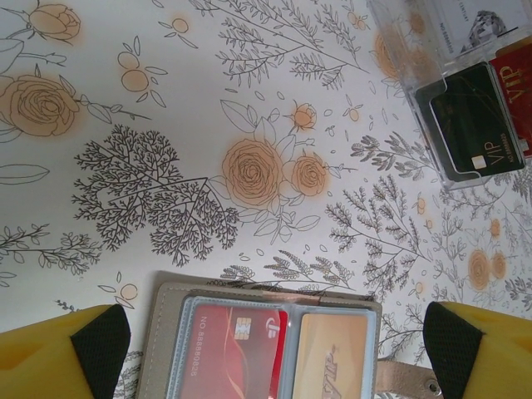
If I flick the tan strap near column 411, row 381 sideways toward whichever left-or-right border of the image is closest, does it go right or left?
A: left B: right
Answer: B
Which side of the orange-gold card near column 329, row 367 is the inner side, facing the red card near column 235, row 341, in the image, right or left?
A: right B: left
Answer: B
If a cover slid in from the right edge of the image, would the red card near column 235, row 341 be hidden after or before the tan strap near column 411, row 381?
A: after B: before
Answer: A
